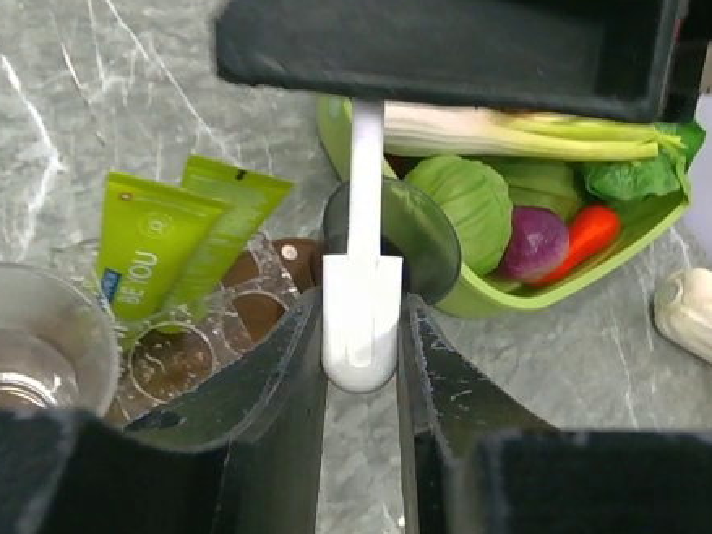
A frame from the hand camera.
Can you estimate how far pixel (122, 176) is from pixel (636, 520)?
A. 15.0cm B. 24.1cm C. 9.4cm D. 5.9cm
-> B
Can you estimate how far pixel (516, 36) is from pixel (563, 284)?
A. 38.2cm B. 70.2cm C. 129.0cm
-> A
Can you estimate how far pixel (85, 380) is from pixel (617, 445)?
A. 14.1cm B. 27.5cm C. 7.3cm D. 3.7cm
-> B
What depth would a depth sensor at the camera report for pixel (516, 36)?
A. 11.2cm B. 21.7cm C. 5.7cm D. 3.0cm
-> A
